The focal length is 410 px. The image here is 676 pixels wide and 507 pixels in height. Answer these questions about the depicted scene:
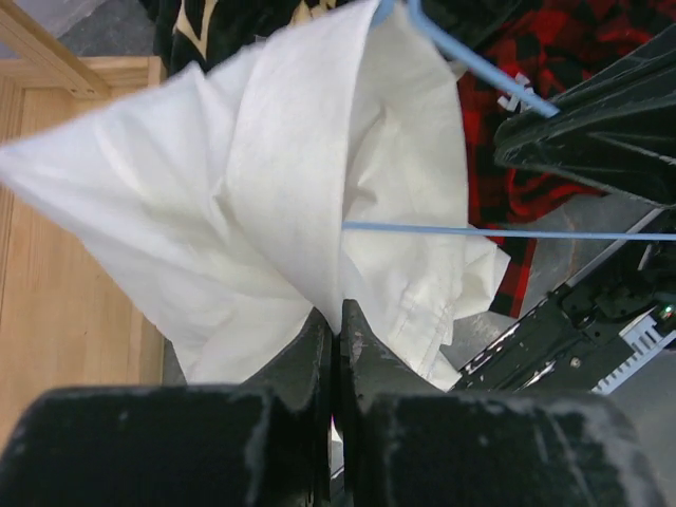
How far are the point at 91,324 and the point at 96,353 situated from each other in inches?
1.47

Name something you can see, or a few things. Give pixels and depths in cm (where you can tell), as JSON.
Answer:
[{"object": "hanger", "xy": [507, 232]}, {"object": "shirt", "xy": [264, 190]}, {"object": "rack", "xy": [63, 317], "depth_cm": 53.1}]

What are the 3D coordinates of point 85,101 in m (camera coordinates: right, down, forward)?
(-0.359, -0.209, 0.564)

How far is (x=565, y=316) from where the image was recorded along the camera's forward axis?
49.2cm

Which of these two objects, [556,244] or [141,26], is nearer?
[556,244]

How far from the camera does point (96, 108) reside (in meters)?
0.561

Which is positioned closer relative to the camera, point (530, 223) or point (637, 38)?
point (637, 38)

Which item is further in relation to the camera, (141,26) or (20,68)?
(141,26)

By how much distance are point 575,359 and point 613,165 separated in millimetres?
376

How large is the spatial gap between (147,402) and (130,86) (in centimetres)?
63.3

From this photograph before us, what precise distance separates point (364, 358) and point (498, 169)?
44.5cm

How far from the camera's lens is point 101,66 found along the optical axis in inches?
20.32

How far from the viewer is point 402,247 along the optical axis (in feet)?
0.783

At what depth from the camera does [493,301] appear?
49.7cm

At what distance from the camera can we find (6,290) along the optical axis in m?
0.539

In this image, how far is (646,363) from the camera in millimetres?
480

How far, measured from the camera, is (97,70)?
520mm

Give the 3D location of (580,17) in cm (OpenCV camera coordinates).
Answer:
(27.0, -27.0, 46.7)
